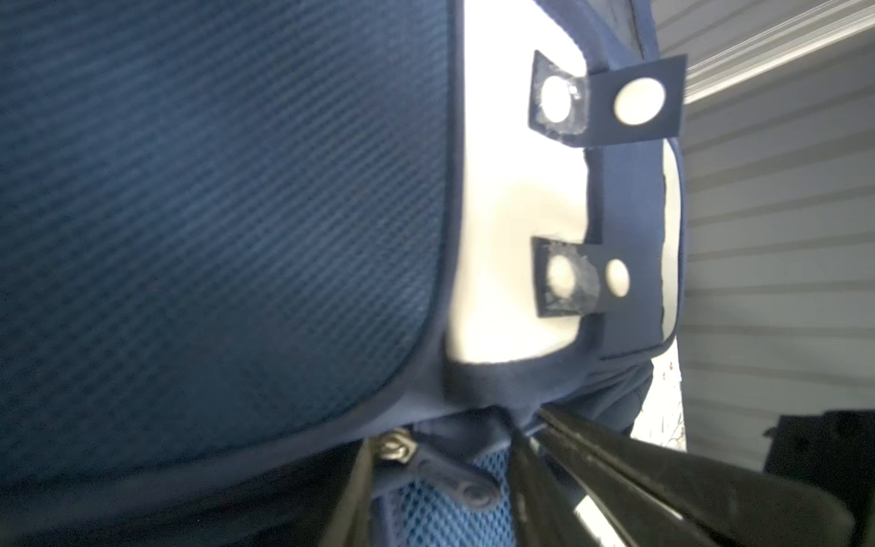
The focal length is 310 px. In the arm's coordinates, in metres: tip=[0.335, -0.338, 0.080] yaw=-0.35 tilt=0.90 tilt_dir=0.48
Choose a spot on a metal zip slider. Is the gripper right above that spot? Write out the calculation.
Metal zip slider: at (460, 485)
Spot straight below the gripper: (435, 450)
Gap right in the picture ~ -0.004 m
Gap up in the picture ~ -0.003 m
Picture right, in the arm's axes = (cos(yaw), sin(yaw)) = (cos(-0.35), sin(-0.35)) = (0.939, -0.343)
Picture up, in the arm's axes = (-sin(yaw), cos(yaw)) = (0.343, 0.939)
Move = gap right * picture right + gap up * picture up = -0.004 * (0.939, -0.343) + (-0.003) * (0.343, 0.939) = (-0.005, -0.001) m
Target = tip + move = (0.335, -0.338) + (-0.005, -0.001) = (0.330, -0.339) m
Length of the move = sqrt((-0.005)**2 + (-0.001)**2) = 0.005 m
Lined up (within 0.02 m)? 0.005 < 0.02, so yes
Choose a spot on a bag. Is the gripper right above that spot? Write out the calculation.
Bag: at (275, 167)
Spot straight below the gripper: (435, 450)
Gap right in the picture ~ -0.054 m
Gap up in the picture ~ 0.063 m
Picture right, in the arm's axes = (cos(yaw), sin(yaw)) = (cos(-0.35), sin(-0.35)) = (0.939, -0.343)
Picture up, in the arm's axes = (-sin(yaw), cos(yaw)) = (0.343, 0.939)
Move = gap right * picture right + gap up * picture up = -0.054 * (0.939, -0.343) + 0.063 * (0.343, 0.939) = (-0.029, 0.078) m
Target = tip + move = (0.335, -0.338) + (-0.029, 0.078) = (0.306, -0.260) m
Length of the move = sqrt((-0.029)**2 + 0.078**2) = 0.083 m
Lined up (within 0.02 m)? 0.083 >= 0.02, so no
